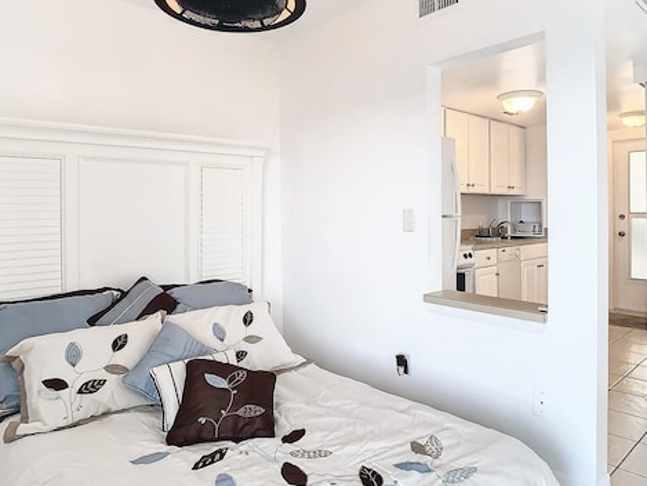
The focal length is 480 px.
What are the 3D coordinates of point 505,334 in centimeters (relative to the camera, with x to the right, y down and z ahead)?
(85, 43, 223)

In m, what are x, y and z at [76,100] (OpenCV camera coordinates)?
(-1.36, -0.79, 2.66)

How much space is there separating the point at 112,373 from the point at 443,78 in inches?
118

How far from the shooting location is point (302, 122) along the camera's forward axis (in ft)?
10.8

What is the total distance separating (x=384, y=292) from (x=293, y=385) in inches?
34.1

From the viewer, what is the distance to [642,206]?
5375 mm

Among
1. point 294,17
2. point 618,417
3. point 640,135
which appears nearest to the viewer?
point 294,17

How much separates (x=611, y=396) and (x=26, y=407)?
11.0ft

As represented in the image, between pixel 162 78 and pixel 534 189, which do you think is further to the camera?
pixel 534 189

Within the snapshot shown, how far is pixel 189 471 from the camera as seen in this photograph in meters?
1.52

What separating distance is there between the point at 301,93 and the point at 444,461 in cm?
254

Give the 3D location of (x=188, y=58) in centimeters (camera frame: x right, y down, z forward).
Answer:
(-87, -119, 307)

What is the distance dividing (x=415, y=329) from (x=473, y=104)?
2744 mm

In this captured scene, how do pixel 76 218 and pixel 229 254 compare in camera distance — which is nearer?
pixel 76 218

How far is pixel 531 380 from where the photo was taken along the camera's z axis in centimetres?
214

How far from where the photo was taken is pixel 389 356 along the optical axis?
278cm

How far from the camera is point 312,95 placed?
3.21 metres

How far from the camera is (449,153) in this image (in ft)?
10.8

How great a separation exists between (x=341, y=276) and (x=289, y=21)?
165 centimetres

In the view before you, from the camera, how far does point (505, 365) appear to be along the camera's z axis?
2239 mm

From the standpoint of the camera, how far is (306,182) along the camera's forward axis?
328 cm

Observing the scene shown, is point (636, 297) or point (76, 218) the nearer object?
point (76, 218)

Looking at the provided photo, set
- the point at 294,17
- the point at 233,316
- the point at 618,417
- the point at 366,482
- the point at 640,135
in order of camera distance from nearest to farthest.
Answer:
1. the point at 366,482
2. the point at 294,17
3. the point at 233,316
4. the point at 618,417
5. the point at 640,135
